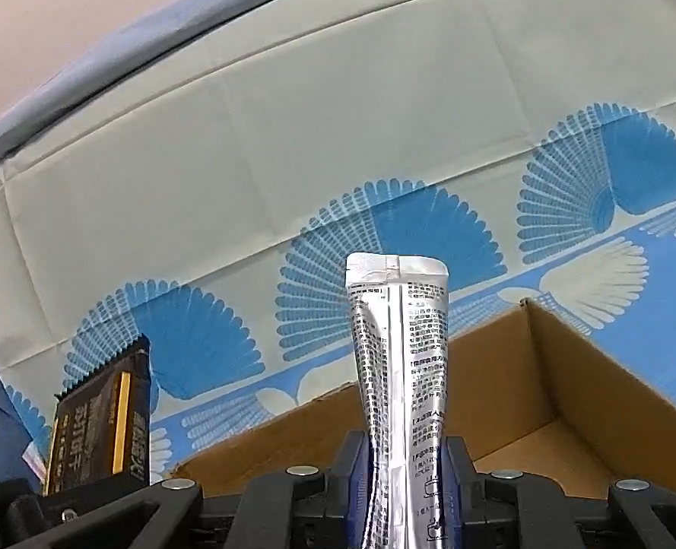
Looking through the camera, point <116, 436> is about 171 millimeters away.
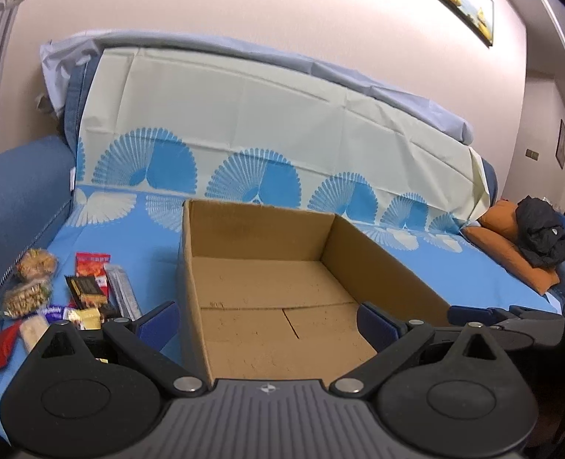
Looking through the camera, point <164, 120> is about 599 millimeters away.
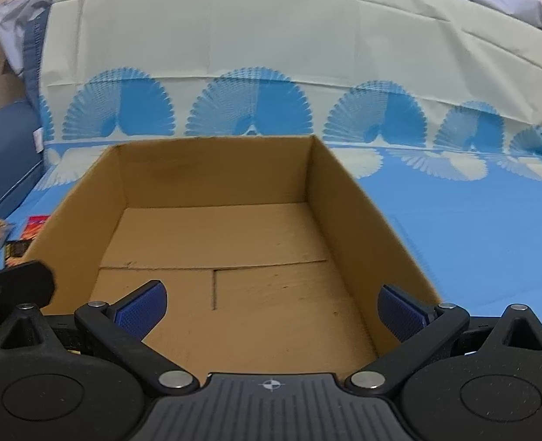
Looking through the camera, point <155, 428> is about 44 millimeters away.
